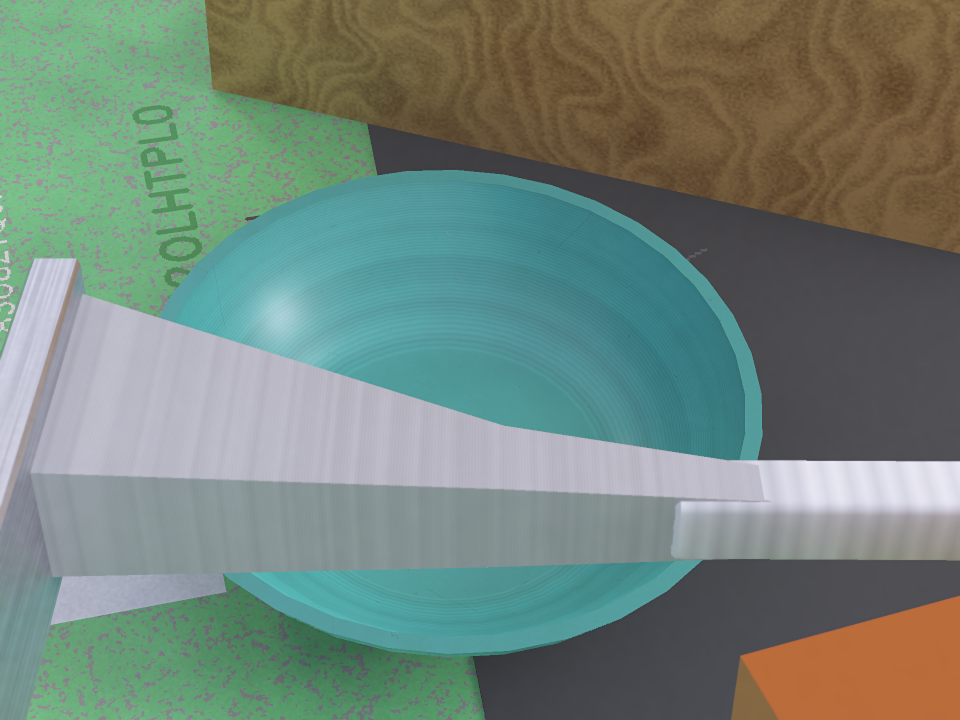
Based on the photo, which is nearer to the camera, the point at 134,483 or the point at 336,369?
the point at 134,483

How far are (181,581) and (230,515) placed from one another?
13.1 cm

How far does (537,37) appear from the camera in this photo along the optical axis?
0.369 m

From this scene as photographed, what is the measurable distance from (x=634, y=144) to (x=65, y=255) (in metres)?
0.123

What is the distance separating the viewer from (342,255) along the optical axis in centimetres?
34.8

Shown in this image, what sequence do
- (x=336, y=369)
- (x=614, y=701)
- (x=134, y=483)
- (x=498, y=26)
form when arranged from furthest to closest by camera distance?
(x=498, y=26) → (x=336, y=369) → (x=614, y=701) → (x=134, y=483)

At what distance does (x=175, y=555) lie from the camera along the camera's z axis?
0.196m

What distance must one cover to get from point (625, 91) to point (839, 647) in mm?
223

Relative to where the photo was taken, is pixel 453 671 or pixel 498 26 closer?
pixel 453 671

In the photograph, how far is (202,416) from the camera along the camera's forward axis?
0.645 feet

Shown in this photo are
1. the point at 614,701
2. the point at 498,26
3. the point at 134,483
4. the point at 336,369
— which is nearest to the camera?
the point at 134,483

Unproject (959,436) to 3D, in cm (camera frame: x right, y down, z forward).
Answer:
(9.4, 1.5, 34.8)

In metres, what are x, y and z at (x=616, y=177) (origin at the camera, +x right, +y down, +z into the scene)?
(0.030, -0.040, 0.392)

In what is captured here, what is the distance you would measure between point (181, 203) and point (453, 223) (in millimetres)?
66

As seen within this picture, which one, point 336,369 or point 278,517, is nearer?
point 278,517

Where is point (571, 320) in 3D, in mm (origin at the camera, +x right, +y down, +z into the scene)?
(18, -8, 349)

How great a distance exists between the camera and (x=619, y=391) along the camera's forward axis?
341 millimetres

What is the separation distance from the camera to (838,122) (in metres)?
0.364

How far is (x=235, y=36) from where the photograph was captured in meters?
0.391

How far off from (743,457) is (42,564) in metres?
0.146

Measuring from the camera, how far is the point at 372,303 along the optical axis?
0.350 m

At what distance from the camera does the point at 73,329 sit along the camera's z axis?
0.681 feet

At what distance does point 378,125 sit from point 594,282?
0.079 metres
